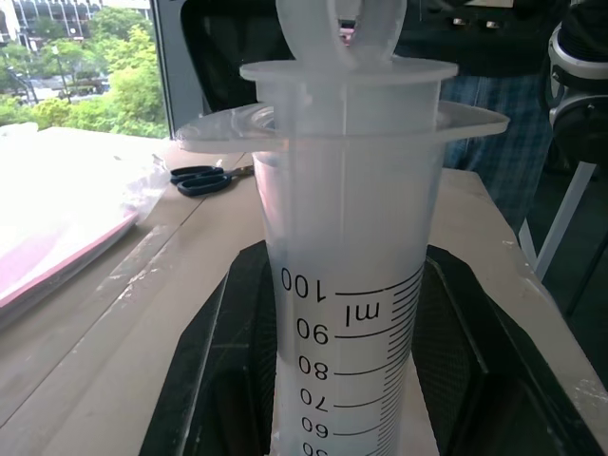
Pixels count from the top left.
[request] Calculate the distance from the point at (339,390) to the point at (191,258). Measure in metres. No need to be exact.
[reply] 0.31 m
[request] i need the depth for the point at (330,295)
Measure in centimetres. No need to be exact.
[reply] Maybe 7 cm.
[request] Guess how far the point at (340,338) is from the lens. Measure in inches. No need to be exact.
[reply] Somewhere near 3 in.
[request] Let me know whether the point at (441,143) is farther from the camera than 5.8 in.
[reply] no
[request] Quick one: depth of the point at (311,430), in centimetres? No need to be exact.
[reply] About 9 cm.
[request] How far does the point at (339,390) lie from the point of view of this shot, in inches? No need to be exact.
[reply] Roughly 3 in from the viewpoint.
